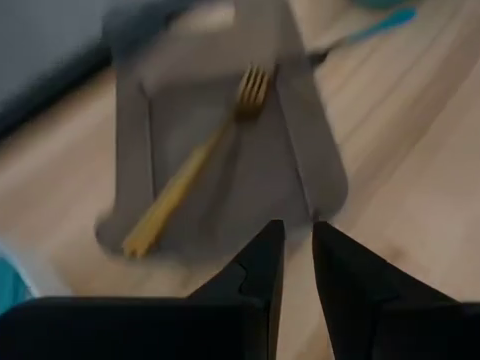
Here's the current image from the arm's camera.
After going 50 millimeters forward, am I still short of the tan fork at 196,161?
Yes

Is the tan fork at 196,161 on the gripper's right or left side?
Left

